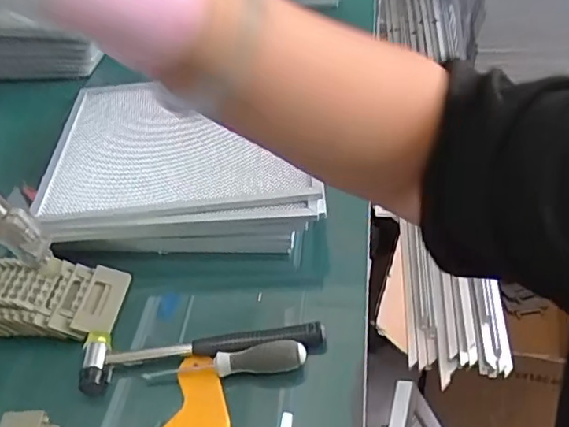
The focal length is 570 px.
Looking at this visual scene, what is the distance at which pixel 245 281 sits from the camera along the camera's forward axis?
0.710m

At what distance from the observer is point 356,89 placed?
313 mm

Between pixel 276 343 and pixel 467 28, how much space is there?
1.077 meters

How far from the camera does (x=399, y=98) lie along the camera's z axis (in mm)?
328

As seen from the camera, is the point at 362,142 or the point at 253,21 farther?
the point at 362,142

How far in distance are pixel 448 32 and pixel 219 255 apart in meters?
0.916

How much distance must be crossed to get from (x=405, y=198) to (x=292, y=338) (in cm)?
26.1

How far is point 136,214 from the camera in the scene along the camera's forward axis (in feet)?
2.112

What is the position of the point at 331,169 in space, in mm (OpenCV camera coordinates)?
(28, -26, 336)

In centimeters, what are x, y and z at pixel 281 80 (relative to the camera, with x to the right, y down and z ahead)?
(-0.2, -6.6, 28.3)

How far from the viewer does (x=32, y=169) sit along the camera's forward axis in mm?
1092

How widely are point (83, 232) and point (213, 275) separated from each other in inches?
6.34

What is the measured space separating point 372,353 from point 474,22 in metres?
0.821

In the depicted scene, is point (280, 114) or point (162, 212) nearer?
point (280, 114)

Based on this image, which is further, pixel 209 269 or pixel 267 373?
pixel 209 269

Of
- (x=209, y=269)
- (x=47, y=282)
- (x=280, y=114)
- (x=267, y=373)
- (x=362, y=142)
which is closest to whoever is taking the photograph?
(x=280, y=114)

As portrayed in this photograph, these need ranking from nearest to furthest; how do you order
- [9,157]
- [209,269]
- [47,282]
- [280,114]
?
[280,114] < [47,282] < [209,269] < [9,157]

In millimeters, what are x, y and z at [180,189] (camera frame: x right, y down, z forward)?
(-135, -31, 739)

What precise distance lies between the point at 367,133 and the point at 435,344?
49.4cm

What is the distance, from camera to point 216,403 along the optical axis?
538 millimetres

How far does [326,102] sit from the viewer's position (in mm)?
309

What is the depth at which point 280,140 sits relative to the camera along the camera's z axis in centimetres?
31.1

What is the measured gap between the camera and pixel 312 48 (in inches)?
11.41
